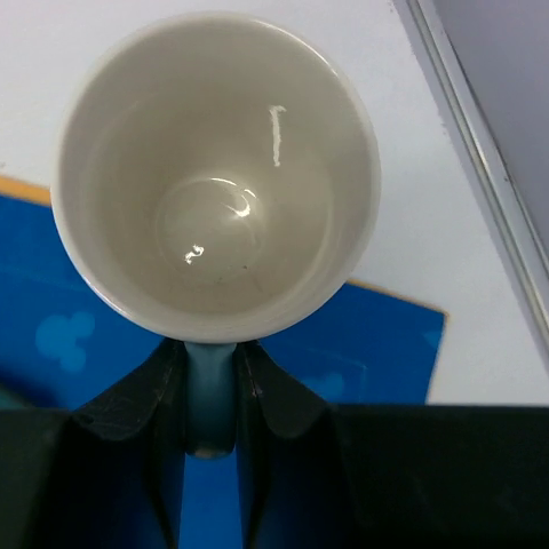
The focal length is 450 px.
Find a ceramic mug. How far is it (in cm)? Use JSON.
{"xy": [215, 191], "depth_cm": 15.5}
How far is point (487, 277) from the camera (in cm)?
28.9
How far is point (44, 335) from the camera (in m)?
0.262
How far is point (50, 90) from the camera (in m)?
0.271
